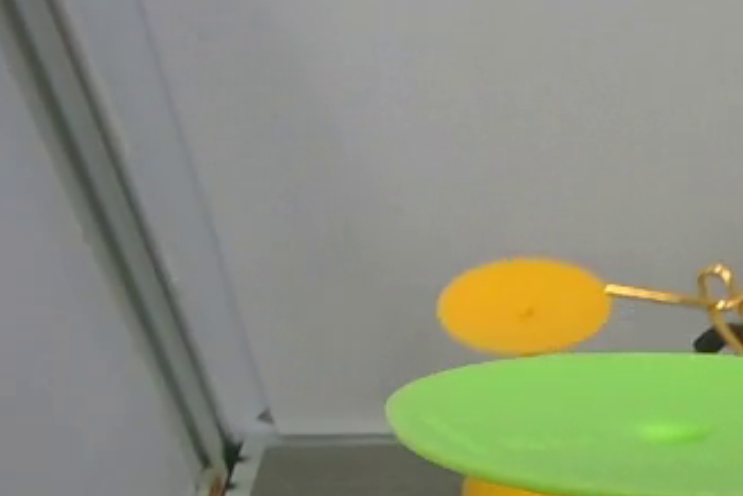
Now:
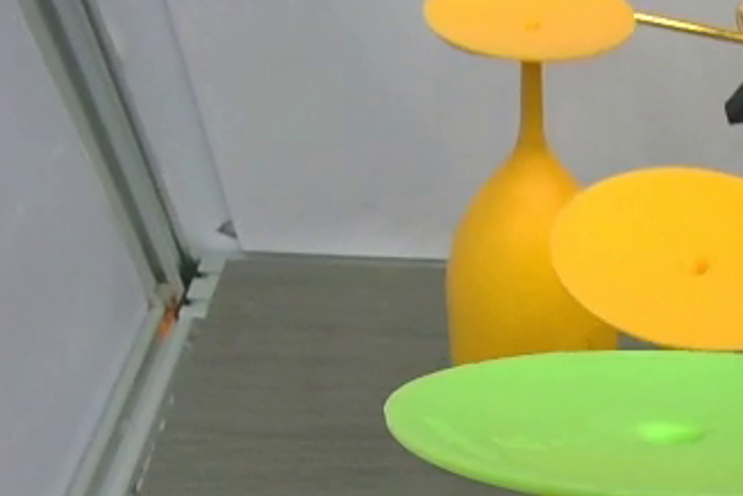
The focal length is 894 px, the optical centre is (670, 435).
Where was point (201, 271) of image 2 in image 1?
[243, 456]
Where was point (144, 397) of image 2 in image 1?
out of view
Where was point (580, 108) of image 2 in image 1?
hidden
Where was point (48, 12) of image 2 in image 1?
[119, 260]
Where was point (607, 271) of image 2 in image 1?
out of view
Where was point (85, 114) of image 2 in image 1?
[145, 336]
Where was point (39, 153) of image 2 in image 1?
[108, 377]
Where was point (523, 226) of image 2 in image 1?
hidden
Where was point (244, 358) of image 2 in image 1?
out of view
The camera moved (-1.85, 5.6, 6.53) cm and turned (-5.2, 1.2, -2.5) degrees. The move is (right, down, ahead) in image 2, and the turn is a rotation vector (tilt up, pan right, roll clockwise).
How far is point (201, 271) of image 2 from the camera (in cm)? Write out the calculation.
In image 1: (243, 456)
Lens distortion: small
With the camera's turn undone = (243, 456) rotated by (5.2, -1.2, 2.5) degrees = (220, 355)
Shift in y = 355 - 271 = 84 px
Pixels from centre = 355 - 435 = -80 px
Depth = (focal length * move down - pixels from centre * move ahead) / shift = (894 * 5.6 - (-80) * 6.53) / 84 = (5006.4 - (-522.4)) / 84 = 5528.8 / 84 = 65.8 cm
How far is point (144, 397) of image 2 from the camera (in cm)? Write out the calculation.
In image 1: out of view, so can't triangulate
Depth: about 57.5 cm
